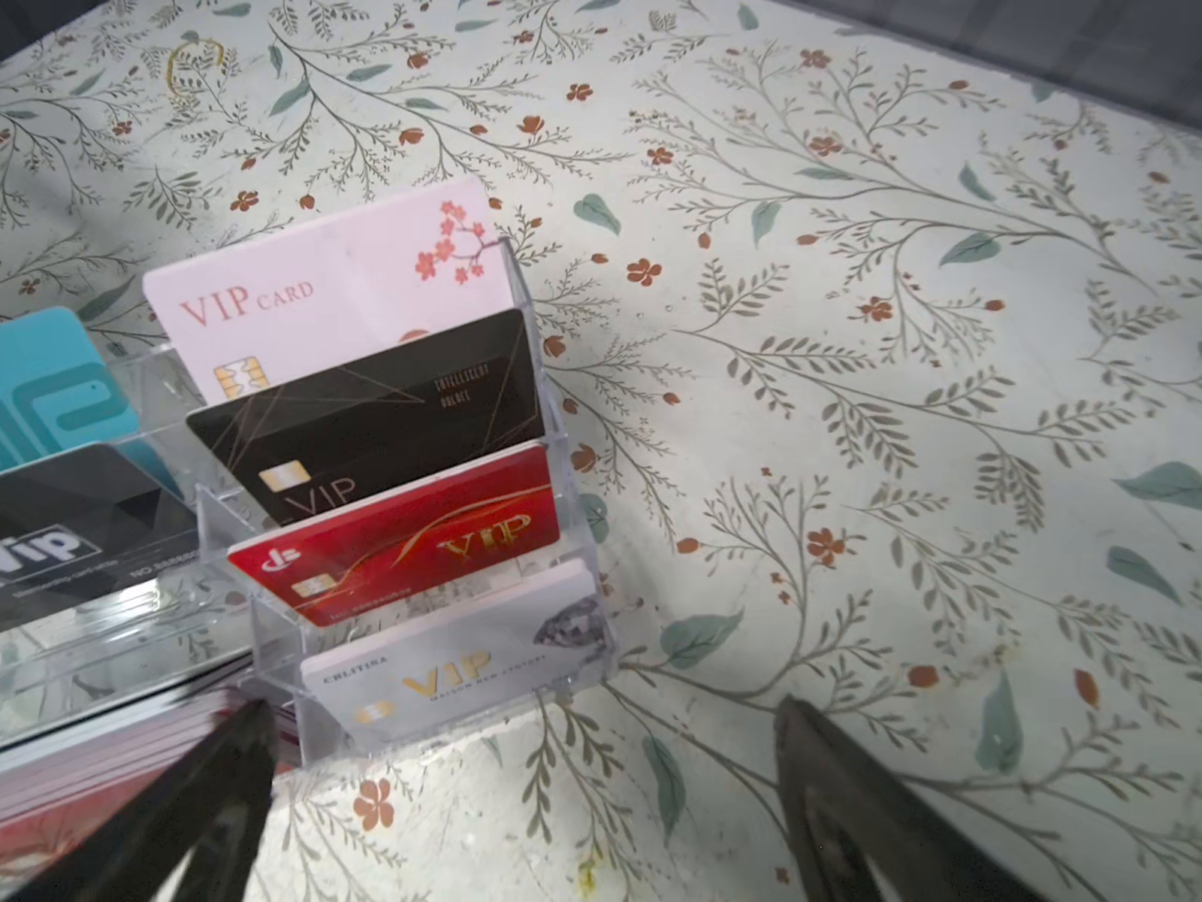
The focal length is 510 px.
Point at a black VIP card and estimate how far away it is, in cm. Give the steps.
Pixel: (383, 421)
Endpoints: (230, 471), (534, 372)
Span in pixels = sqrt((534 - 230)**2 + (471 - 372)**2) = 320 px
Actual span ~ 8.5 cm
Distance = focal length * actual span / span in pixels = 510 * 8.5 / 320 = 13.5 cm
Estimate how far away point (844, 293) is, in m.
0.24
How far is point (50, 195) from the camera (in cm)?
31.7
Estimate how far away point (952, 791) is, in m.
0.16
